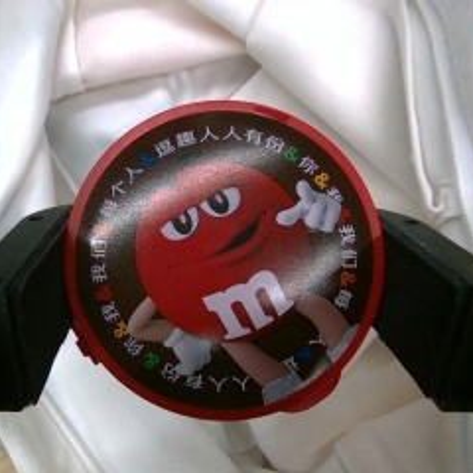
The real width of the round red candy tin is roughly 6.5 cm.
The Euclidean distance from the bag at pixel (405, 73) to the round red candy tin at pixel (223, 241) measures 13.5 cm.
